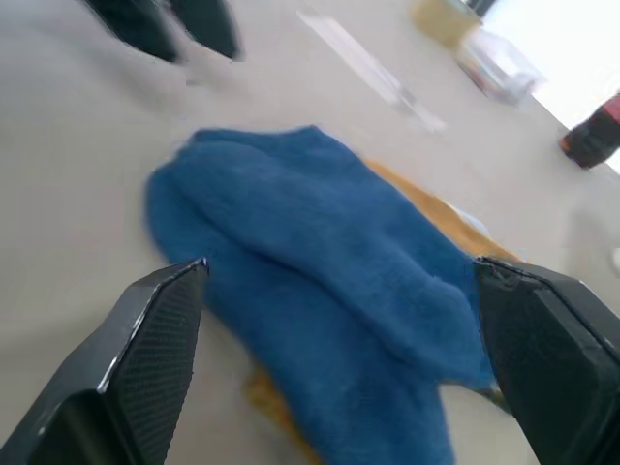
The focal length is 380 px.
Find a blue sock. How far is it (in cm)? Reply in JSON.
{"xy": [320, 252], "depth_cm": 16.4}
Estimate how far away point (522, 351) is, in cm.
7.5
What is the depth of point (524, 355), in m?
0.074
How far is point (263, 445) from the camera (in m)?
0.130
